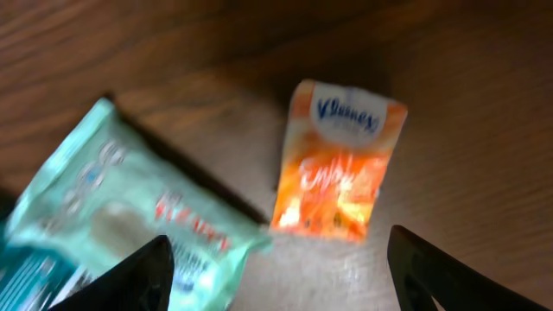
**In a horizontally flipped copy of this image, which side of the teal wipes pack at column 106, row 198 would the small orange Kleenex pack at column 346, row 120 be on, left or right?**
Left.

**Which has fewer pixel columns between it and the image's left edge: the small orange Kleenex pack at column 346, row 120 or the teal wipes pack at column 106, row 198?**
The teal wipes pack.

